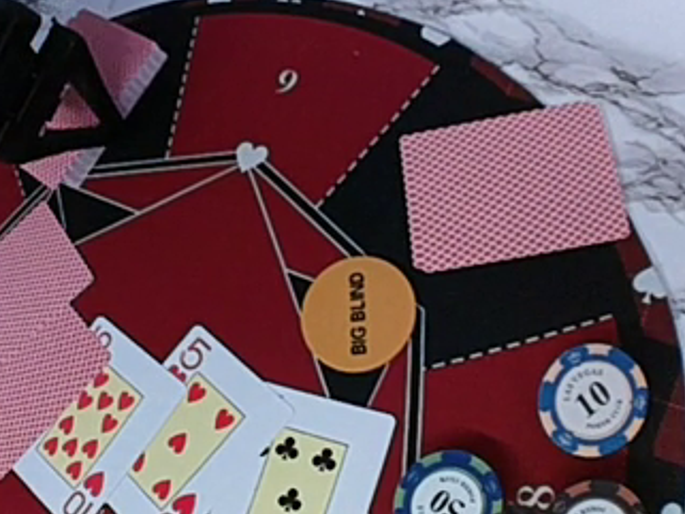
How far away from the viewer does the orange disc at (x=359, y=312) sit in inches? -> Approximately 12.0 inches.
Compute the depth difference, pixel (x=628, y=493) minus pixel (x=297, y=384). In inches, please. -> Approximately -2.5 inches.
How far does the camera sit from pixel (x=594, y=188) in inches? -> Approximately 11.7 inches.
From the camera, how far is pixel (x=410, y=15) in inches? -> Approximately 13.9 inches.
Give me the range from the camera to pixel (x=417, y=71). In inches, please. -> Approximately 13.4 inches.
